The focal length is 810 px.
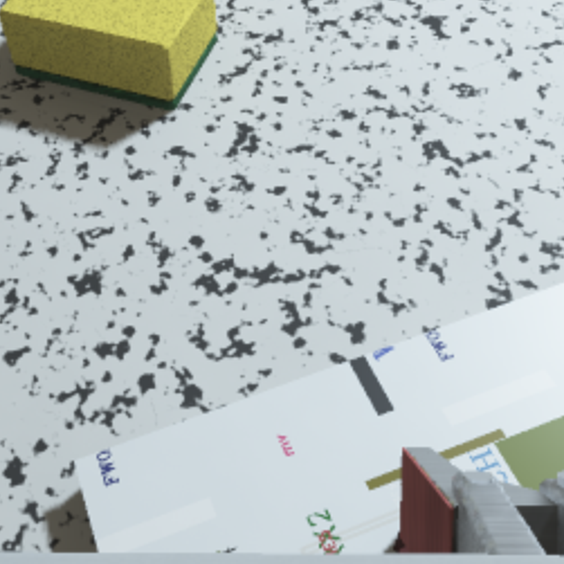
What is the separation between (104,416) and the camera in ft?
0.960

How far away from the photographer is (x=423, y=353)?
292 millimetres

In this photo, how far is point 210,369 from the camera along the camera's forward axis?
304 millimetres

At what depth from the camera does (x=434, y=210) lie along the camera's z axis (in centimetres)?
35.0

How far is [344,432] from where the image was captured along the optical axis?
274mm
